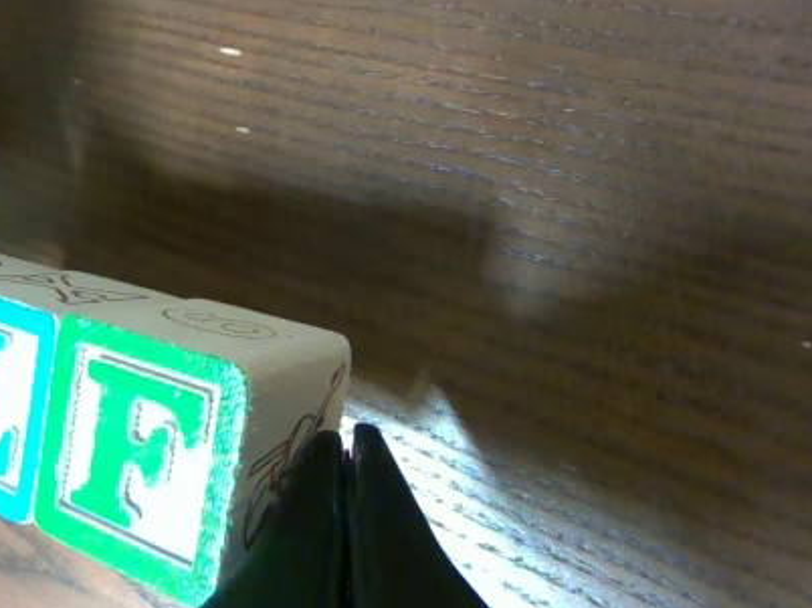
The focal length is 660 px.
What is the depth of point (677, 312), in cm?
10.4
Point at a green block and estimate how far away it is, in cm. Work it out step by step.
Pixel: (146, 409)
Edges: (119, 568), (159, 341)
Apparent size = sqrt((159 - 119)^2 + (568 - 341)^2) = 230 px
True size: about 2.9 cm
Depth = focal length * true size / apparent size = 660 * 2.9 / 230 = 8.3 cm
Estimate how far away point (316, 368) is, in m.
0.088
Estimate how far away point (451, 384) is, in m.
0.118
